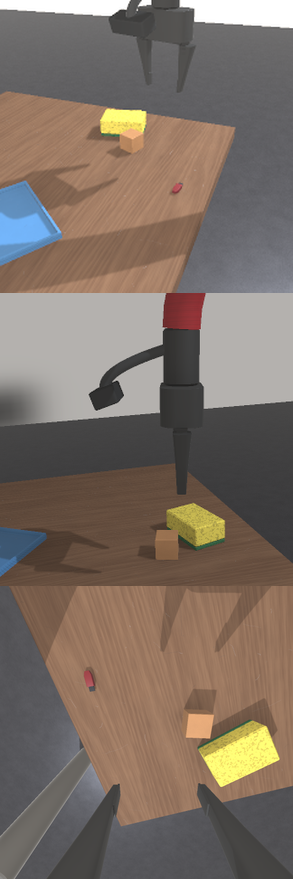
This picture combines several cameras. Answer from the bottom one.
**Question:** Estimate the distance from the camera to the plug at 89,680.
**Answer:** 234 millimeters

**Question:** Estimate the distance from the camera to the spot at 204,753.
**Answer:** 244 millimeters

**Question:** Estimate the distance from the camera to the sponge at 239,752.
**Answer:** 232 millimeters

**Question:** Estimate the distance from the camera to the spot at 219,630.
**Answer:** 219 millimeters

**Question:** Estimate the distance from the camera to the cube at 197,723.
**Answer:** 224 millimeters

